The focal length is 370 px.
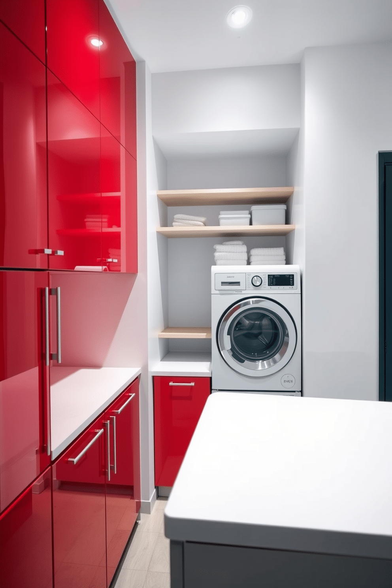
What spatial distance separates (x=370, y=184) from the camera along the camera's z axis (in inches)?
88.4

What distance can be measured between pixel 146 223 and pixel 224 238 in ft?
3.05

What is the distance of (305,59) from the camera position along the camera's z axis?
7.46 ft

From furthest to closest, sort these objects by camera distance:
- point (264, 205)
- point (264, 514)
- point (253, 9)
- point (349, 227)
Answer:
point (264, 205)
point (349, 227)
point (253, 9)
point (264, 514)

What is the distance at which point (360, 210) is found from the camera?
7.41 ft

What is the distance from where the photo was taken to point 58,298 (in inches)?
46.5

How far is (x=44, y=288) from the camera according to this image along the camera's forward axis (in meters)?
1.09

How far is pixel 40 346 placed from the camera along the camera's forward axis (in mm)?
1090

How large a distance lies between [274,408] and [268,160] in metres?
2.36

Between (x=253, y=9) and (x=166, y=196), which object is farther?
(x=166, y=196)

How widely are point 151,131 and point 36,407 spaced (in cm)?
201

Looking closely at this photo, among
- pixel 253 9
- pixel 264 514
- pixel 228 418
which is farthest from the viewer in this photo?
pixel 253 9

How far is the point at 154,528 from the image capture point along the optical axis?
87.0 inches

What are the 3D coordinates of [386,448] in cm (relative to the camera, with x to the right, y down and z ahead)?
(48, 39, 93)

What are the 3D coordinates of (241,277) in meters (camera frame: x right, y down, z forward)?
(0.29, -0.11, 2.40)

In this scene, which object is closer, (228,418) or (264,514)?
(264,514)

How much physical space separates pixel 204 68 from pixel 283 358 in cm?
197

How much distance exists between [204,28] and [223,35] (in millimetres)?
127

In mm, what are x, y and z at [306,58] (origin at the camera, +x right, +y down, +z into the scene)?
(678, -1440, 2268)

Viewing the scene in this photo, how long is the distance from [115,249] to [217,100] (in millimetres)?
1305

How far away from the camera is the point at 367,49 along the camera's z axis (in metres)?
2.23

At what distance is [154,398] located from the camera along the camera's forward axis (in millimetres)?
2402

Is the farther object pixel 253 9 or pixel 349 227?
pixel 349 227
